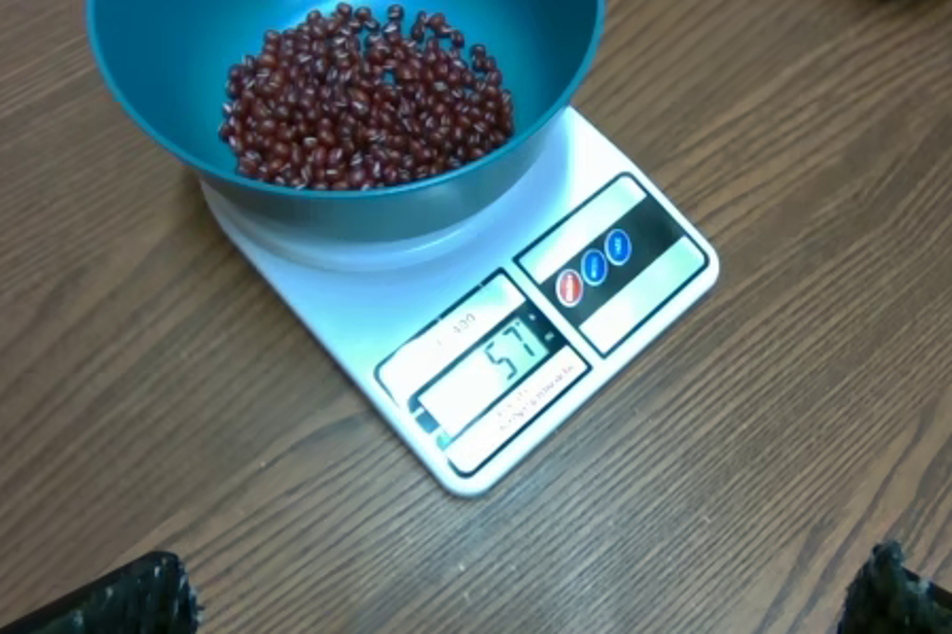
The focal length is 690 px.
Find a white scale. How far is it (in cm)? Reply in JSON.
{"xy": [478, 319], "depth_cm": 27.4}
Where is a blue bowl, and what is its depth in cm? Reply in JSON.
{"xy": [181, 18], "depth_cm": 25.7}
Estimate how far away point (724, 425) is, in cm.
28.7
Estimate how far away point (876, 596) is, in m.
0.091
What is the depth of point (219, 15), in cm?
27.3
